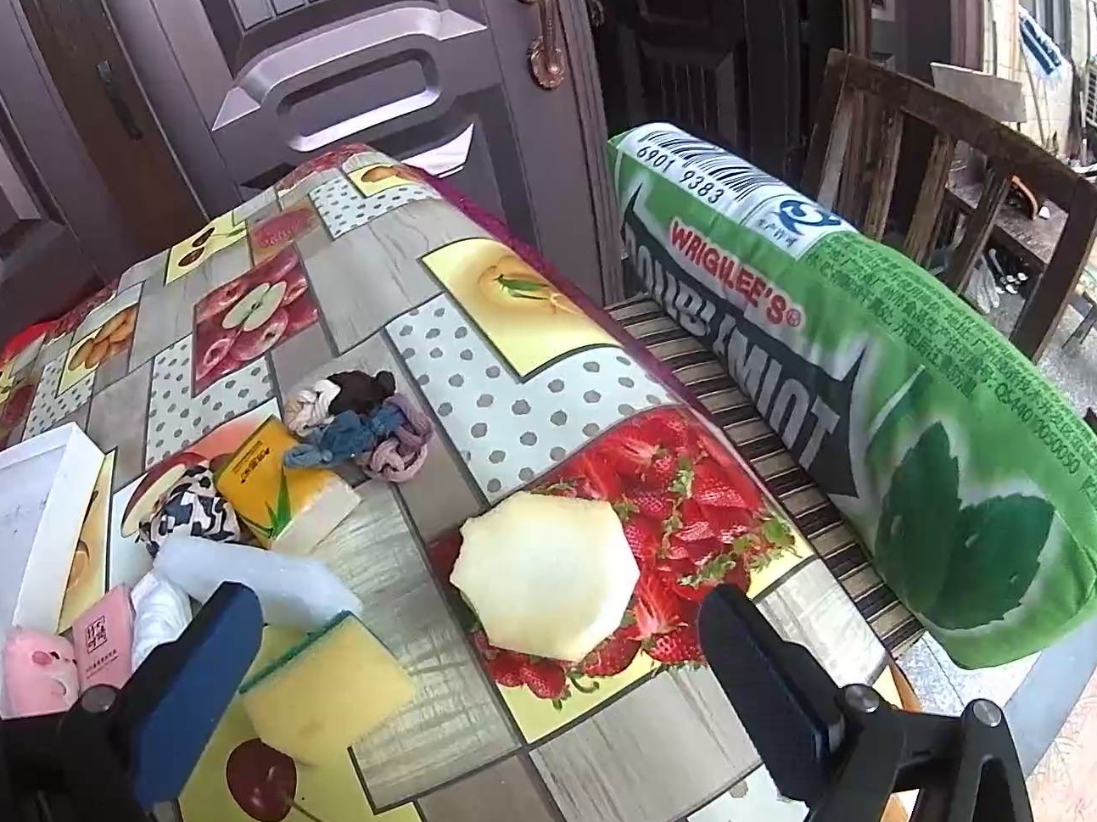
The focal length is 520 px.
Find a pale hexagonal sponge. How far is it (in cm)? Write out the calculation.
Pixel: (545, 574)
Endpoints: (526, 654), (562, 496)
Size in the image = sqrt((562 - 526)^2 + (654 - 496)^2) = 162 px
Real size: about 6.3 cm
Distance = focal length * real size / size in the image = 520 * 6.3 / 162 = 20.2 cm
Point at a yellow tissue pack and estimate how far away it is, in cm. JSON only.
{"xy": [282, 479], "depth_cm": 24.8}
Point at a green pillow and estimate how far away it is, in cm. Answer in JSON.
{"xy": [910, 403], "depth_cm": 25.4}
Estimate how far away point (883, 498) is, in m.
0.28
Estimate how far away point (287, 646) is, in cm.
22.0
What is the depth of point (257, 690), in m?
0.17
